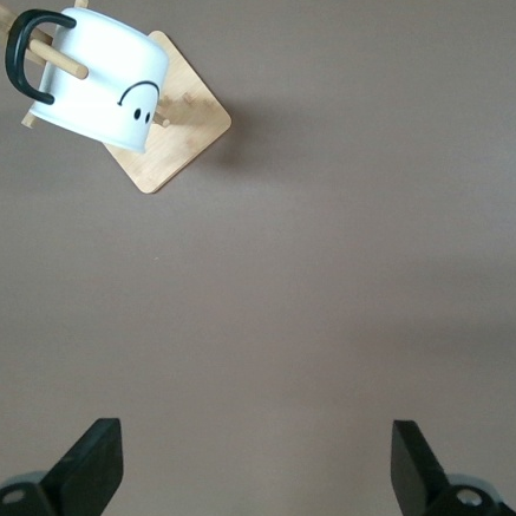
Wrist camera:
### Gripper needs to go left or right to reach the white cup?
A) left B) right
A

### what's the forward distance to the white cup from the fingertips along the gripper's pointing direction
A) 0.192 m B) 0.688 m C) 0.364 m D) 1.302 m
A

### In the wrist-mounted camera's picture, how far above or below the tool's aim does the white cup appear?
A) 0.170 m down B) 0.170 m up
B

